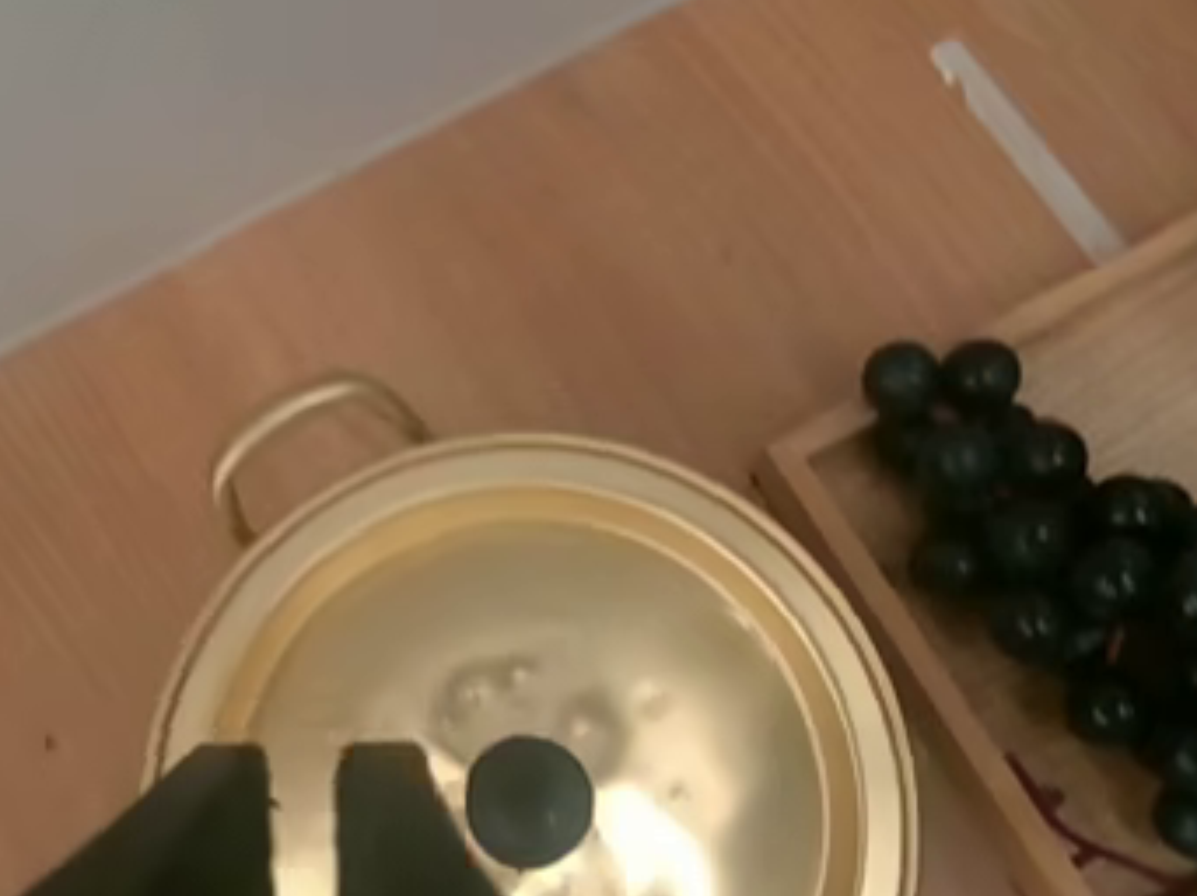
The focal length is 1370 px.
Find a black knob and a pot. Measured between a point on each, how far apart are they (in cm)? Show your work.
Black knob: at (526, 782), depth ≈ 27.7 cm
Pot: at (642, 694), depth ≈ 30.7 cm
Offset across the image ≈ 3.0 cm
Depth offset = 30.7 − 27.7 = 3.0 cm
Distance = √(offset across the image² + depth offset²) = √(3.0² + 3.0²) = 4.2 cm
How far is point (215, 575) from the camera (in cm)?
39.9
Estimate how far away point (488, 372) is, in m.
0.412
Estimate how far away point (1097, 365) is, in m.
0.390
